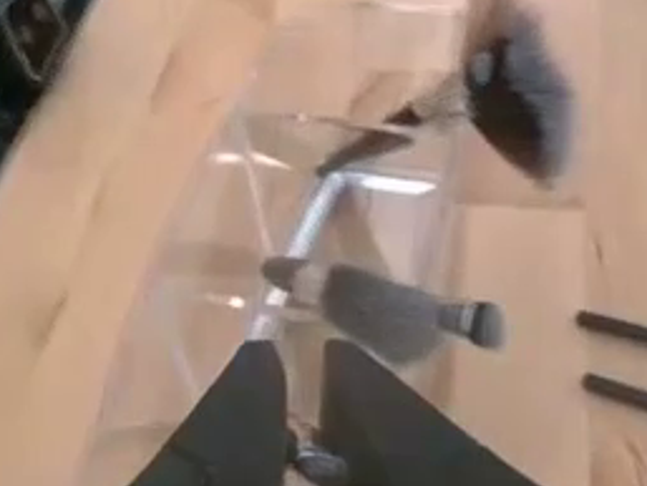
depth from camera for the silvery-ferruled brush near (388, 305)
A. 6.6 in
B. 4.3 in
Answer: A
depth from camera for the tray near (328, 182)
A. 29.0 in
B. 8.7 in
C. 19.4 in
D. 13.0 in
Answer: D
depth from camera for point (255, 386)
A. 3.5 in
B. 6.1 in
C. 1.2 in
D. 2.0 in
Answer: A
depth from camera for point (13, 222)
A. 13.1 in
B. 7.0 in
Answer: A
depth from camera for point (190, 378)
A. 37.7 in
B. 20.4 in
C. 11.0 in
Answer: C
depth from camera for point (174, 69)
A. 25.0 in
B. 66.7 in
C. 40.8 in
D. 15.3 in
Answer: D
